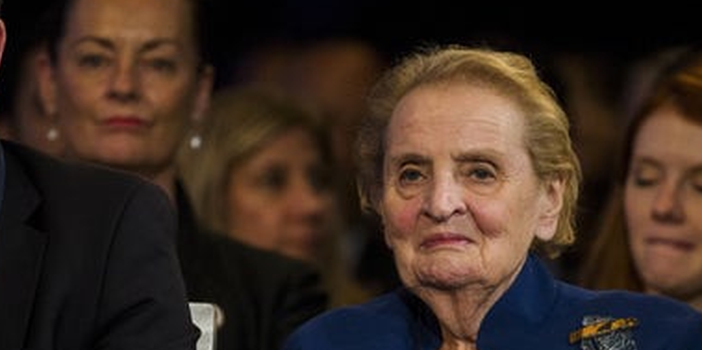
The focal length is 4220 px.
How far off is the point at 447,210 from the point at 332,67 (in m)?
9.11

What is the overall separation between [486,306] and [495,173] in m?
0.25

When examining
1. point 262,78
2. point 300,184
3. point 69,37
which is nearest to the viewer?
point 69,37

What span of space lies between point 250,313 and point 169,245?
2.18 metres

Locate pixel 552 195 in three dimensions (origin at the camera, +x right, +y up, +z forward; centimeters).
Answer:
(36, -4, 762)

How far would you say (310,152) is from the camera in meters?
12.5

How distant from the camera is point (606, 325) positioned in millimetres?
7302

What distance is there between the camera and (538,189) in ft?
24.7

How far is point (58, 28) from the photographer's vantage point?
34.2 ft

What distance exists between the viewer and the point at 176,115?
10.2 meters

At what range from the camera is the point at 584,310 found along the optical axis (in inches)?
292

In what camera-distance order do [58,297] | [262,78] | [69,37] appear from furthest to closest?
1. [262,78]
2. [69,37]
3. [58,297]

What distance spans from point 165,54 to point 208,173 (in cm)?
176

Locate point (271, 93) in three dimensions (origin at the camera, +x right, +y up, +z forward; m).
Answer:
(-0.24, 0.24, 12.53)

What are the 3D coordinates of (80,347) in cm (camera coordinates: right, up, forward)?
(-45, -29, 709)

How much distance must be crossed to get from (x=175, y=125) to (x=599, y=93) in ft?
14.8

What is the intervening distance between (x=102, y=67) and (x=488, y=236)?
9.79 feet

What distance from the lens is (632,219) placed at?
31.5 feet

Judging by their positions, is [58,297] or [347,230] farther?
[347,230]

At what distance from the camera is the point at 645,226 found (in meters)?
9.53

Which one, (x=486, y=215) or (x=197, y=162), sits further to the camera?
(x=197, y=162)

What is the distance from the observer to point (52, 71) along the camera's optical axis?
1041 cm

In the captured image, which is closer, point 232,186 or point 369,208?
point 369,208
